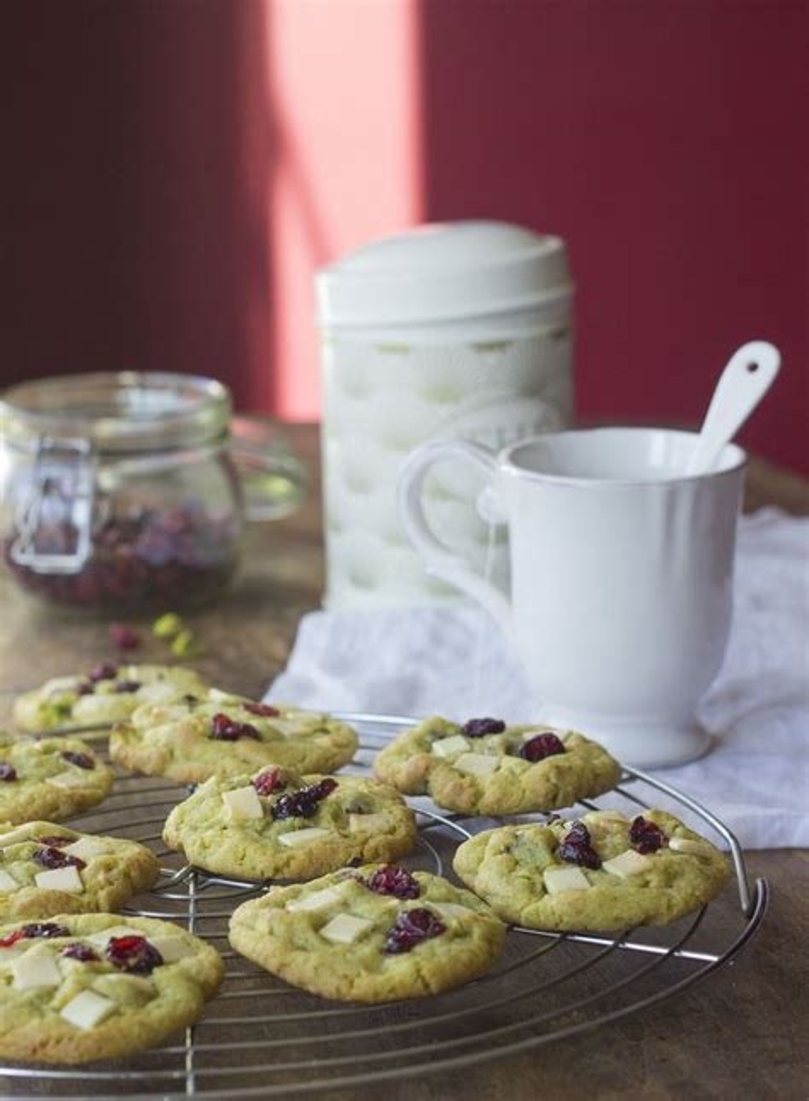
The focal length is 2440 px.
The metal clasp on jar: how wide in cm? Digits only.
Answer: 3.1
Planning a pinch grasp on the white ceramic canister: how wide is it in cm? Digits only.
Answer: 10.2
What's the camera depth reading for the white spoon in cm? Digits only.
Answer: 84.4
Which item takes up more length in the real world, the cookie at 593,873 or the white ceramic canister?
Answer: white ceramic canister
From this photo, how wide is the white ceramic mug in cm? Digits only.
Answer: 9.4
How big is the metal clasp on jar along its longest side in cm? Digits only.
Answer: 5.6
The canister lid at 442,273 — real length in cm? Digits only.
Answer: 10.1
Give the 3D distance separating the metal clasp on jar at 57,507 and the white spoon at 734,400. (Unit: cm) Digits only.
Answer: 30.8
